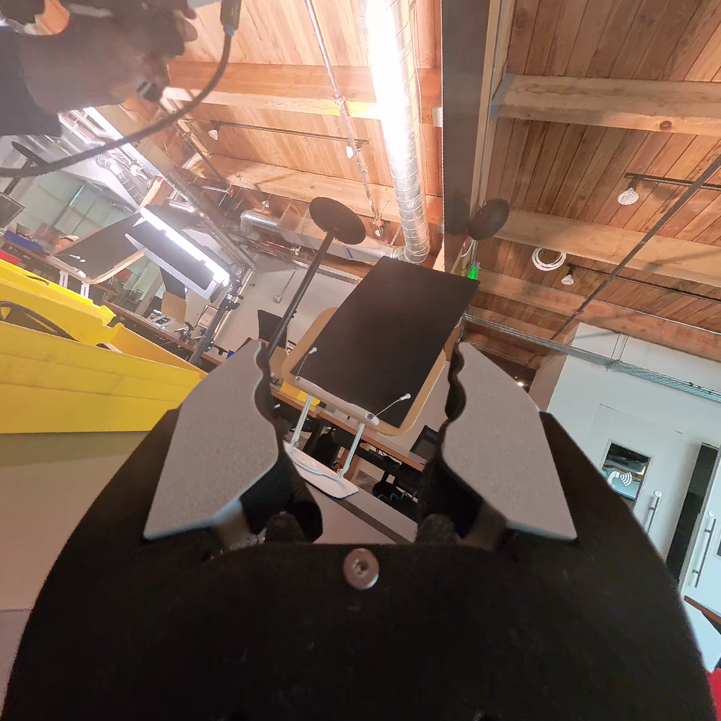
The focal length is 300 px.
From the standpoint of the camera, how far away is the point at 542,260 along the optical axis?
3473 mm

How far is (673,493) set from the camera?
3677 mm

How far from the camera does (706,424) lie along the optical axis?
3.769 metres

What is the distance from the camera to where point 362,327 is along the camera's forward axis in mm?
734

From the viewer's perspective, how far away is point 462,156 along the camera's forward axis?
6.594 feet

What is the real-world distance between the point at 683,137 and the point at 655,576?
329.5 cm

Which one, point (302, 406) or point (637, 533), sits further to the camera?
point (302, 406)

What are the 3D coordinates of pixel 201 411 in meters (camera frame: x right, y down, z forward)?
(-0.045, 0.015, 0.087)

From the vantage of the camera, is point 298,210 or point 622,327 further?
point 298,210

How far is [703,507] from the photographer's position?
11.258ft

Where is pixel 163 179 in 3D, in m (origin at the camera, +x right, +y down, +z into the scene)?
(-2.975, -2.731, 4.569)

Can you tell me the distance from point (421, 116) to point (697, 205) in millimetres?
2280

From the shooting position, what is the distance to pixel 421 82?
2.320 m

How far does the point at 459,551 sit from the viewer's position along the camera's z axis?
52 millimetres

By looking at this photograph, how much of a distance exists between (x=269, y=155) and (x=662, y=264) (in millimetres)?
4693

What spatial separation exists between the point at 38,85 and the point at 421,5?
2828 mm

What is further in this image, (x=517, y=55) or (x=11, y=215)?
(x=11, y=215)
